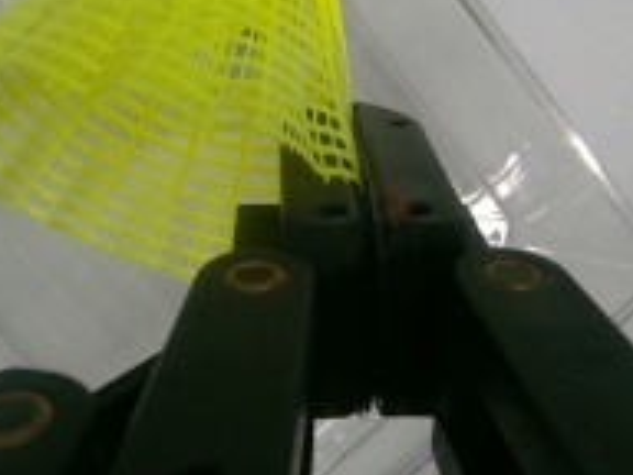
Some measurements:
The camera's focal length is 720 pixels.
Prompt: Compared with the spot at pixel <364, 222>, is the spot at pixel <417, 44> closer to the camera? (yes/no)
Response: No.

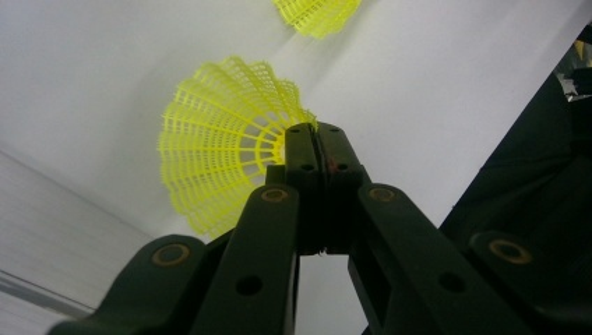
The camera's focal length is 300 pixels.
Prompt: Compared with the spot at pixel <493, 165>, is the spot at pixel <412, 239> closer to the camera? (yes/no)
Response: Yes.

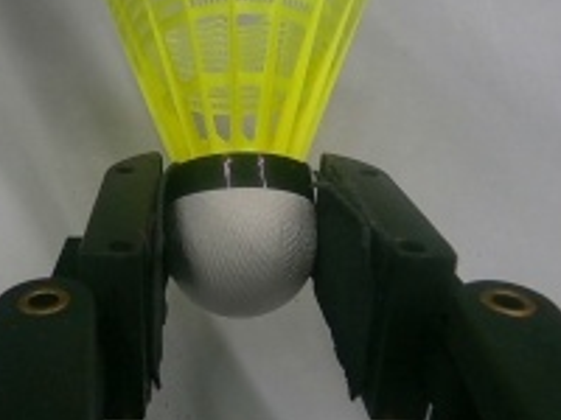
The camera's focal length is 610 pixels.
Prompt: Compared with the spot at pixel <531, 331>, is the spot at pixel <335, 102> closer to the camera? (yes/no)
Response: No.

